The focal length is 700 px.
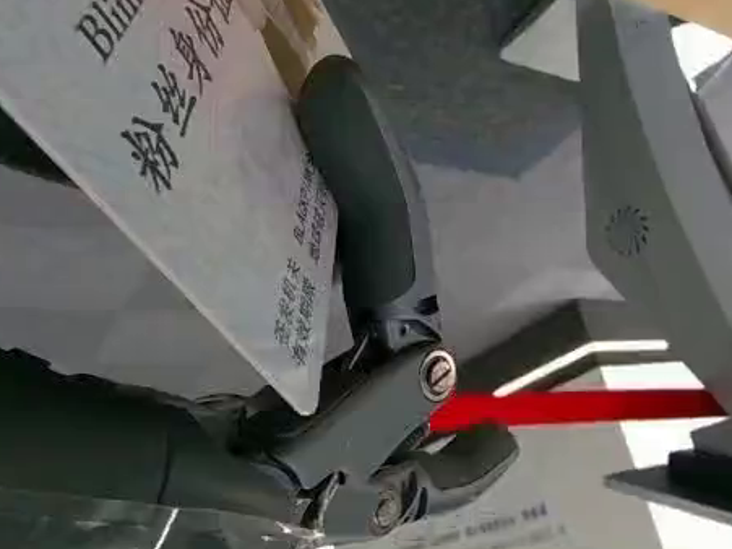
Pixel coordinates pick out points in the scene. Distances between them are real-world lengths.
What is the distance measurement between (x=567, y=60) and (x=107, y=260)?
4.220 ft

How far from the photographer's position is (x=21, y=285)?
6.396ft

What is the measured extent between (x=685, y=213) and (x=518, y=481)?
7.478 feet

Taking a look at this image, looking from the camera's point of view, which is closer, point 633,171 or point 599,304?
point 633,171

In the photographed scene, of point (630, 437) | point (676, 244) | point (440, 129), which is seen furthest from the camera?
point (630, 437)

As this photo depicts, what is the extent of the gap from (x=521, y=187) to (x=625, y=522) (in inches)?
61.58

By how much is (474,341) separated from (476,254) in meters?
0.958

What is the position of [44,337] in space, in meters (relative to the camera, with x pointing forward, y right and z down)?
(2.261, -1.015, 0.198)

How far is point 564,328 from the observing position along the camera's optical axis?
9.849 ft

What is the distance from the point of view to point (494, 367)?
3302 mm

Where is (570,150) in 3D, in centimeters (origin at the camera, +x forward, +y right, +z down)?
(182.8, 54.1, -32.8)

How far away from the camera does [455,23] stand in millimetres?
1329

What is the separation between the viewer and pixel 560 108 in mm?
1643

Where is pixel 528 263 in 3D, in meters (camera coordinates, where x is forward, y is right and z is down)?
(2.488, 0.581, -0.038)

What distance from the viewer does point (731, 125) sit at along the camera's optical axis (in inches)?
76.51

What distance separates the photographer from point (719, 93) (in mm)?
1781

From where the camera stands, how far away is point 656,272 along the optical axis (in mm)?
1146

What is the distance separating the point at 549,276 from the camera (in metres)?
2.638

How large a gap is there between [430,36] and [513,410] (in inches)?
31.25

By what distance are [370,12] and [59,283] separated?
4.016 feet

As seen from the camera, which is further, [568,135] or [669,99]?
[568,135]

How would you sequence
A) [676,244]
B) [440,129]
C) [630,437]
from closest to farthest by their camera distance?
[676,244] → [440,129] → [630,437]
